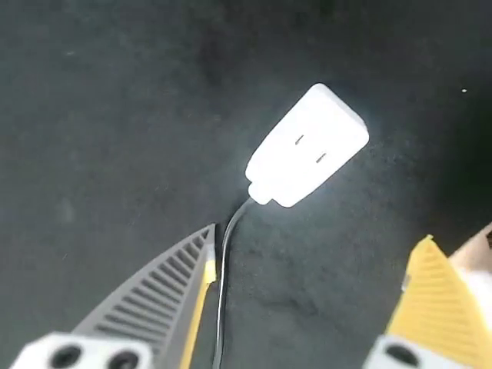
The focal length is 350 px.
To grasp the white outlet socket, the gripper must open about 3.2 cm.
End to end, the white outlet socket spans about 6.0 cm.
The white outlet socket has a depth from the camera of 14.6 cm.
